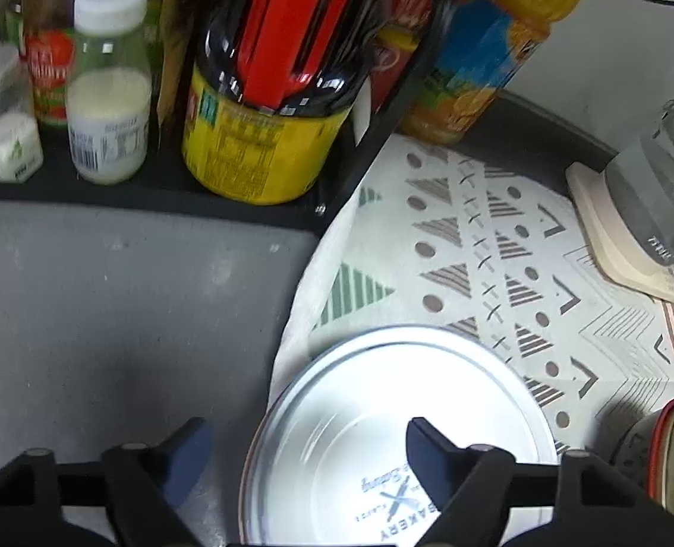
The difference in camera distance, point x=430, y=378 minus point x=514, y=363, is -6 cm.
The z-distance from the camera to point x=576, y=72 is 41 cm.
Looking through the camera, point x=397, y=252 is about 32 cm away.
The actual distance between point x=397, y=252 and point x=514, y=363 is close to 12 cm.
